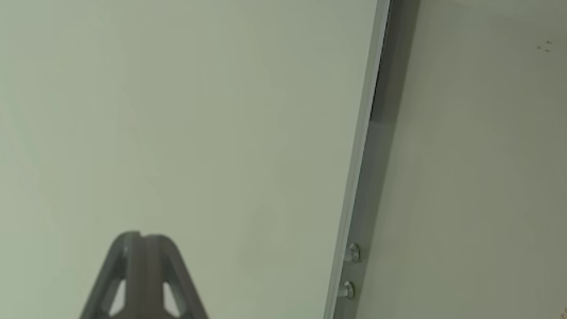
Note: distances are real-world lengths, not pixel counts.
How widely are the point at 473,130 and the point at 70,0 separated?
1.918 ft

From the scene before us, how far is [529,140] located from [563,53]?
10.4cm

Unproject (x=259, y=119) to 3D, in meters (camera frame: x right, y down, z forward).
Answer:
(-0.040, -0.064, 0.876)

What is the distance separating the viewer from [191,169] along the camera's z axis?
34.26 inches

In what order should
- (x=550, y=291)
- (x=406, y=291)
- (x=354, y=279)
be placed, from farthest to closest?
(x=354, y=279), (x=406, y=291), (x=550, y=291)

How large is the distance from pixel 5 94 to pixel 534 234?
728 mm

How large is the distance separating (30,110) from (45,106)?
0.024 m

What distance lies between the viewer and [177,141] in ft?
2.773

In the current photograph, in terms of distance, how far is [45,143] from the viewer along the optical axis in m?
0.770

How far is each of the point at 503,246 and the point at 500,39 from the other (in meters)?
0.259

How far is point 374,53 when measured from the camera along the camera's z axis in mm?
895

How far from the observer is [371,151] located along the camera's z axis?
3.379 feet

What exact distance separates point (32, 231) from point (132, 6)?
40.7cm

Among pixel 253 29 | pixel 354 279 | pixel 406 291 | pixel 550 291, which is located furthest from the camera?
pixel 354 279

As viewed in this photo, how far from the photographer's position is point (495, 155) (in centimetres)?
77.0

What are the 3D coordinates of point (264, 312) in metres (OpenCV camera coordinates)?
(-0.034, 0.300, 1.033)

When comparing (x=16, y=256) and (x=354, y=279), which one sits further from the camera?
(x=354, y=279)

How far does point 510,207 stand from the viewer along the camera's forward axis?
748 millimetres

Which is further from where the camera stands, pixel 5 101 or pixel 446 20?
pixel 446 20

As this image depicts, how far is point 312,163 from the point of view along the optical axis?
3.074 feet

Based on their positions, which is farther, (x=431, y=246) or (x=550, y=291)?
(x=431, y=246)

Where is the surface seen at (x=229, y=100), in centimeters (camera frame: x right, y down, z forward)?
(-8.5, -9.4, 84.8)

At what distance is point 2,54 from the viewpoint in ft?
2.308
